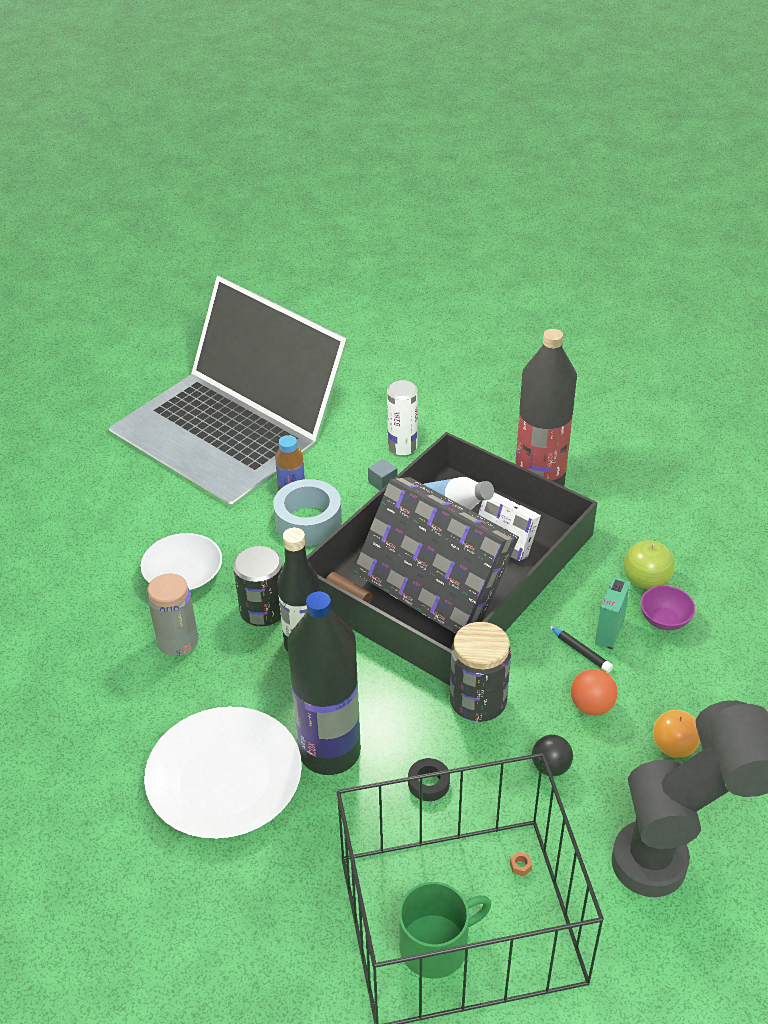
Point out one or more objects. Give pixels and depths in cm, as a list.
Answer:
- ball (594, 692): 174.5 cm
- jar (172, 614): 181.1 cm

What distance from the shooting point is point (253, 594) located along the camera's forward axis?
6.126 feet

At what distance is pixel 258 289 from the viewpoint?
260.3 cm

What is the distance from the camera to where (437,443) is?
6.954 feet

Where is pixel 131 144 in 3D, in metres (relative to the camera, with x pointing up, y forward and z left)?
(0.913, 3.081, 0.628)

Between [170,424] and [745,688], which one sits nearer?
[745,688]

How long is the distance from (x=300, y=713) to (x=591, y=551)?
0.624 m

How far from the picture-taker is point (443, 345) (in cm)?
244.9

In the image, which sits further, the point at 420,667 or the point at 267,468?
the point at 267,468

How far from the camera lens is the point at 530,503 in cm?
210.1

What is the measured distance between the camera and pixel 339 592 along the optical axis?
187.7 cm

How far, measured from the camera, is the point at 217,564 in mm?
1992

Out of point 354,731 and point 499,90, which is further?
point 499,90

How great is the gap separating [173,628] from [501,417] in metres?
0.776

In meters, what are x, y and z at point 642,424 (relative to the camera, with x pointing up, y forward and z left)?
(0.160, 2.262, -0.472)

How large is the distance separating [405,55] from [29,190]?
1150 millimetres

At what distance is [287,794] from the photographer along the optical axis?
5.499 ft

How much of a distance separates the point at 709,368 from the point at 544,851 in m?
1.125
